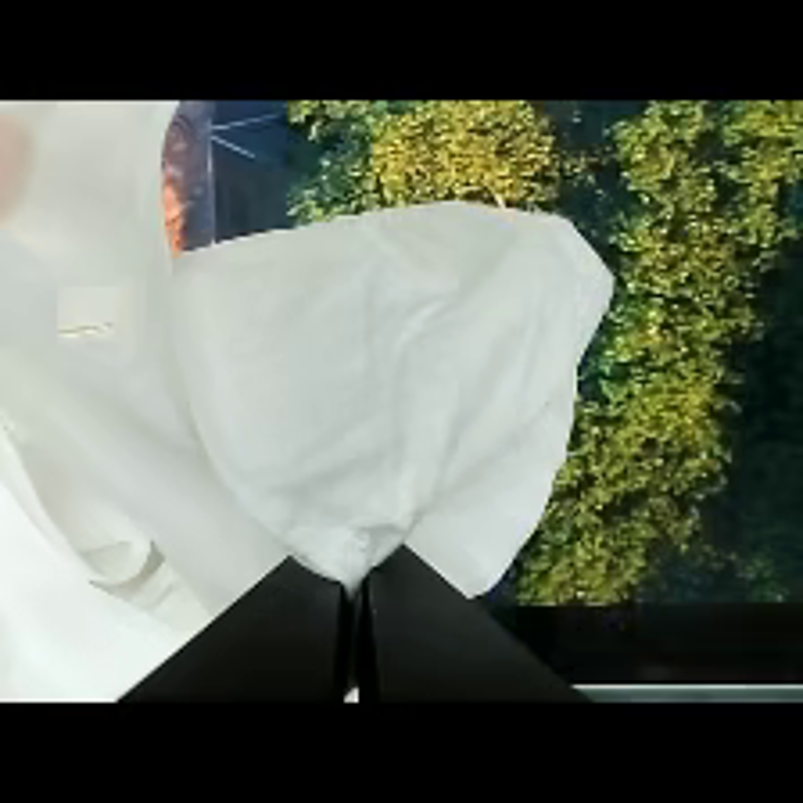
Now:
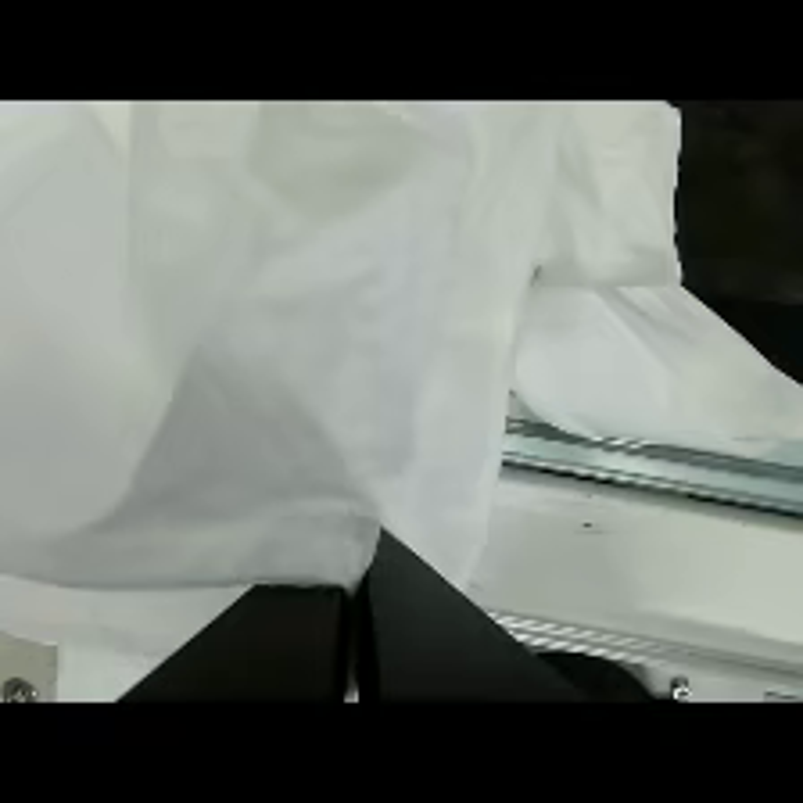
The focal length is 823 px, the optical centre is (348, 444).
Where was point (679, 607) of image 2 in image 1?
out of view
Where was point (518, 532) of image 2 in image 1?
out of view
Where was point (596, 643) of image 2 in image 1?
out of view
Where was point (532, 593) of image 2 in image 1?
out of view
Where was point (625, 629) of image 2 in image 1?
out of view
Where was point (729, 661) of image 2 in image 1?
out of view
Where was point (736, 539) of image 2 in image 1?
out of view
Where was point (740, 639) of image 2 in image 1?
out of view
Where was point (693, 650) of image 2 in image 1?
out of view
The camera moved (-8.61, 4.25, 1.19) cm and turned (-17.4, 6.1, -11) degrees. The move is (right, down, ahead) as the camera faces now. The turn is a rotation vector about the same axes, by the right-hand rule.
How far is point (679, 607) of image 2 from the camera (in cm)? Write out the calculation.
In image 1: out of view, so can't triangulate
Depth by eye ≈ 39.9 cm
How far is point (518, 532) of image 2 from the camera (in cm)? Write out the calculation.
In image 1: out of view, so can't triangulate
Depth by eye ≈ 39.6 cm
